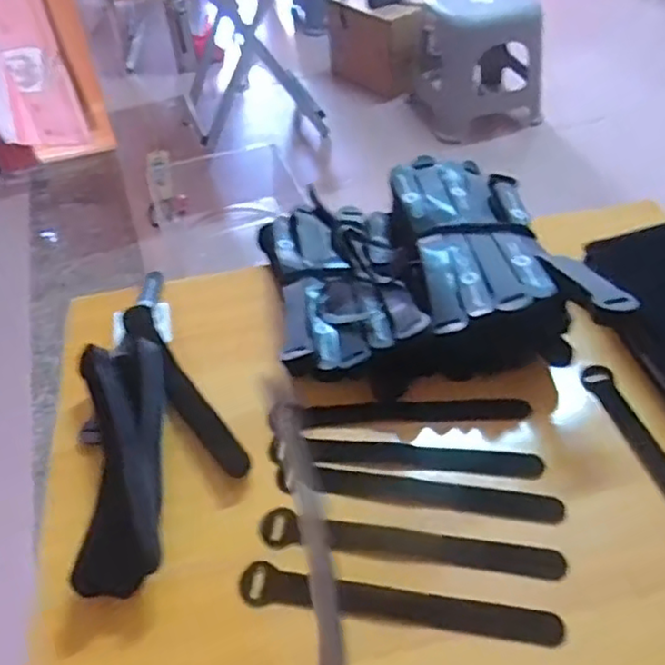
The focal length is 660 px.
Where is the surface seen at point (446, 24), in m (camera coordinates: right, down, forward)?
(0.280, -0.754, 1.610)

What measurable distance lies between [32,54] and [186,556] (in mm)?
1437

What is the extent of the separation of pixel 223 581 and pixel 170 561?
0.04m

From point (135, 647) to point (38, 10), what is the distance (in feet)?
4.91

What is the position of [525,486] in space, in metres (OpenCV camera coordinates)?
(0.133, 0.106, 0.454)

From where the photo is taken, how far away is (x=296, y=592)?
415mm

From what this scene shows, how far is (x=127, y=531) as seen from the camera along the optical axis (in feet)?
1.34

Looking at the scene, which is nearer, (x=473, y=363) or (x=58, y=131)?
(x=473, y=363)

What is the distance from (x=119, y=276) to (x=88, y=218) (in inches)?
7.87

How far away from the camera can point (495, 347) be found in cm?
51.9

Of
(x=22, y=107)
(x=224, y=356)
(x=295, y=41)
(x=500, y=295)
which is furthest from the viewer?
(x=295, y=41)

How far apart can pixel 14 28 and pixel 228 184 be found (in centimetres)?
57.1

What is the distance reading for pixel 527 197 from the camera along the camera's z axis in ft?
5.92

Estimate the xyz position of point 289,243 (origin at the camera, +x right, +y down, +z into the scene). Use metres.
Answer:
(-0.039, -0.082, 0.600)

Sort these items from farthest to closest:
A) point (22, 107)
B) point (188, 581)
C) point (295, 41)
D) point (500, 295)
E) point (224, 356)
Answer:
point (295, 41) > point (22, 107) > point (224, 356) > point (500, 295) > point (188, 581)

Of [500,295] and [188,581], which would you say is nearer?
[188,581]

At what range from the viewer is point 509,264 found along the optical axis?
19.93 inches

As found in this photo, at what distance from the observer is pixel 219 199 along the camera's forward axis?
1589 mm

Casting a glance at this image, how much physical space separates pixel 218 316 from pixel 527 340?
268mm

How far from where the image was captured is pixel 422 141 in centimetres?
188.2

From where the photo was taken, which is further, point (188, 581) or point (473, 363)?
point (473, 363)

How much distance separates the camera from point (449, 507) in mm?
459

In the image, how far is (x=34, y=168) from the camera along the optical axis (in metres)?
1.81
